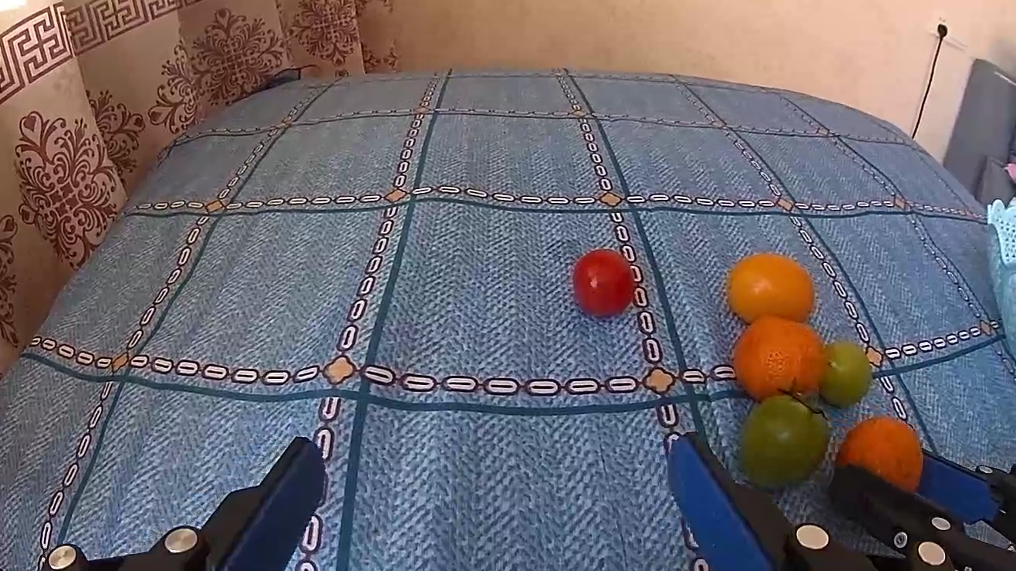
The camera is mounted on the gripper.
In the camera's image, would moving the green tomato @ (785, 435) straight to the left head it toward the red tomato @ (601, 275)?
Yes.
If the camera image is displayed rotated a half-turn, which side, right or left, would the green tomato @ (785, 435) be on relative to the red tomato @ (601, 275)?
Left.
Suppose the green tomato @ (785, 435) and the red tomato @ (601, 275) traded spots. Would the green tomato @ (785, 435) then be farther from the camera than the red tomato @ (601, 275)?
Yes.
